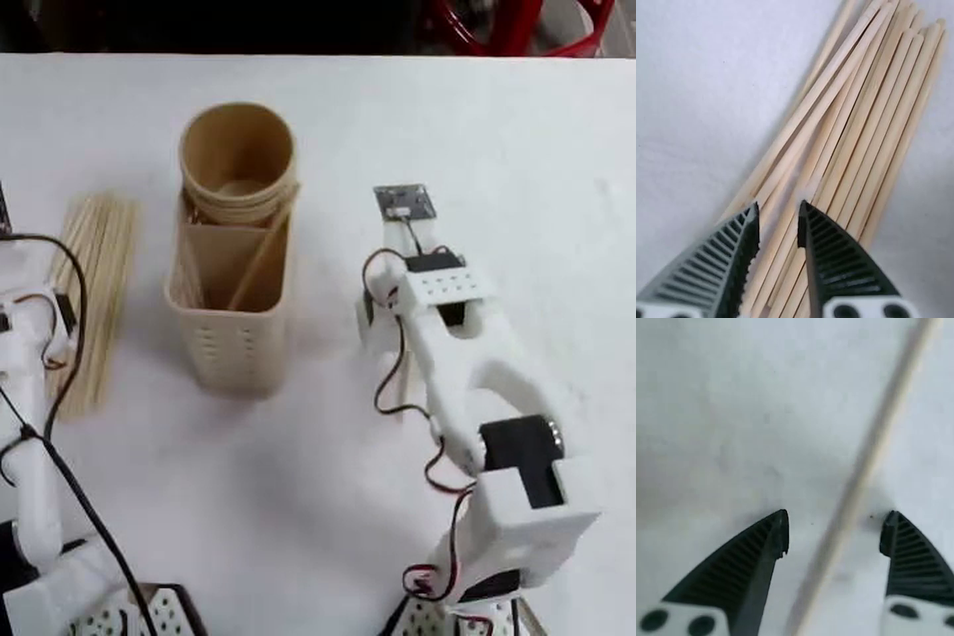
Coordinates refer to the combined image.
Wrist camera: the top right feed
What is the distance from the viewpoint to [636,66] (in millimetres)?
148

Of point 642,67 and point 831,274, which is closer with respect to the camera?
point 831,274

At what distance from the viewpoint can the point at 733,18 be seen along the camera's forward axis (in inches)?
6.11

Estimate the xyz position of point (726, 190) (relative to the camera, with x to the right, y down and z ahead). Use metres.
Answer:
(-0.035, 0.016, 0.151)

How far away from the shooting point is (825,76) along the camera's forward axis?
15.8 cm

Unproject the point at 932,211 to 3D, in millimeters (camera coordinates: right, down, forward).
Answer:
(71, 27, 165)

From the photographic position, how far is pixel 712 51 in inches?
6.02

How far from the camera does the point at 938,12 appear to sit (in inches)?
6.63

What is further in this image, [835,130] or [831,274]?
[835,130]

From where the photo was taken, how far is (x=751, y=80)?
0.509 ft

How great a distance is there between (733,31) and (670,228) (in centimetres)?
10.6

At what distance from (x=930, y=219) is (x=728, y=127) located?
0.378ft

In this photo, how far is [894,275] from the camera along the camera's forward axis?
0.161 m

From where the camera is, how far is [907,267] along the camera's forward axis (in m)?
0.163

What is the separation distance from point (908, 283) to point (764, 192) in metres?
0.089

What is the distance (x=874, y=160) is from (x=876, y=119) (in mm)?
21

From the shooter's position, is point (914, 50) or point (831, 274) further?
point (914, 50)
